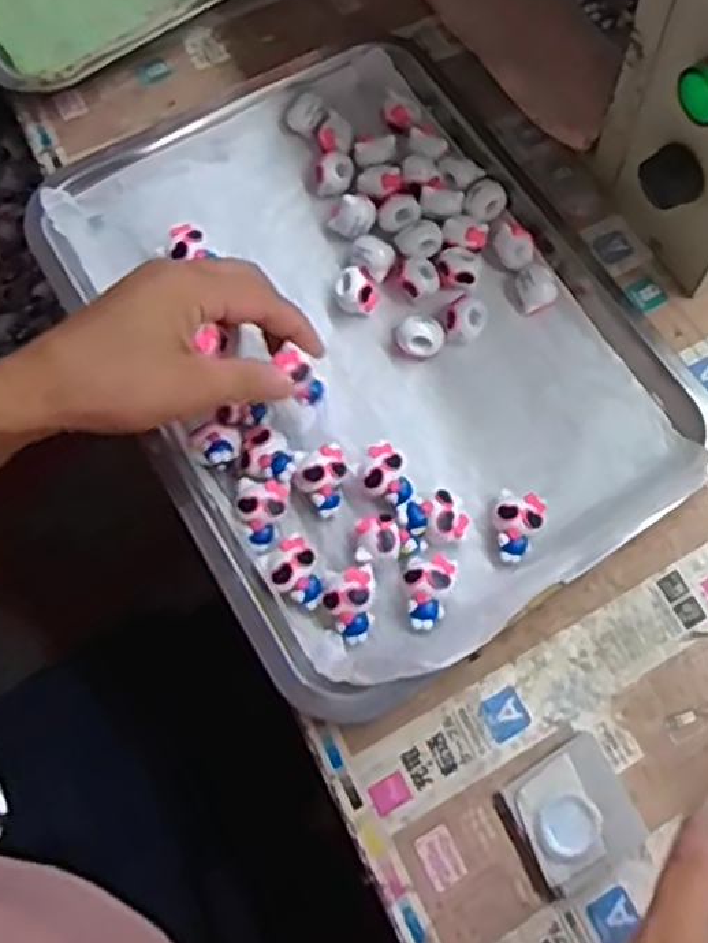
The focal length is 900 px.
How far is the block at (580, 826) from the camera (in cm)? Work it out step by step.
Opposite edges: (537, 762), (603, 877)
Actual size ≈ 6.1 cm
Size in the image = sqrt((603 - 537)^2 + (877 - 762)^2) = 133 px
Depth = focal length * actual size / size in the image = 900 * 6.1 / 133 = 41.3 cm
